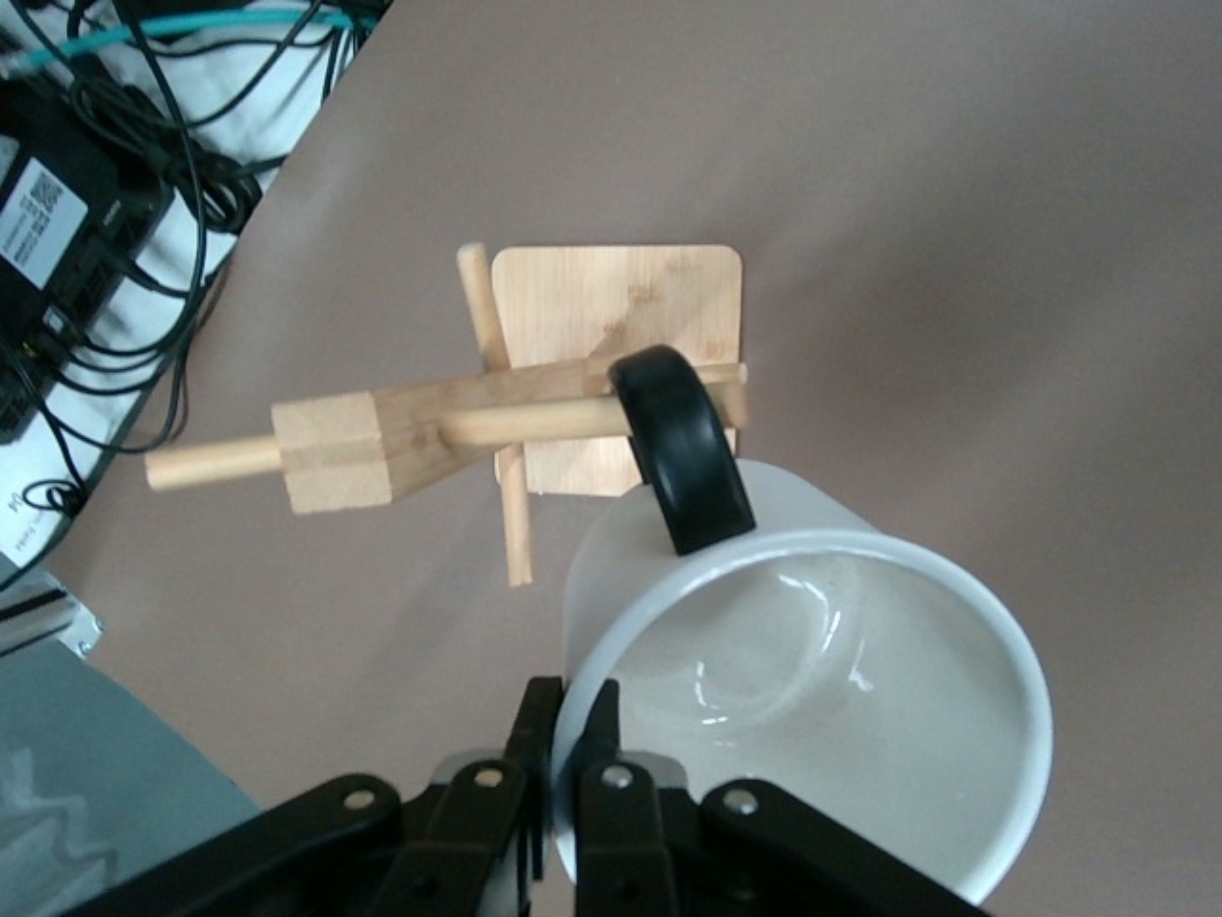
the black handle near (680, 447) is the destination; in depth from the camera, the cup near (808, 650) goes closer
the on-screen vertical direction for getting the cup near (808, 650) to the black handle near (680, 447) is up
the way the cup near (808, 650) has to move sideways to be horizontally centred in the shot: left.
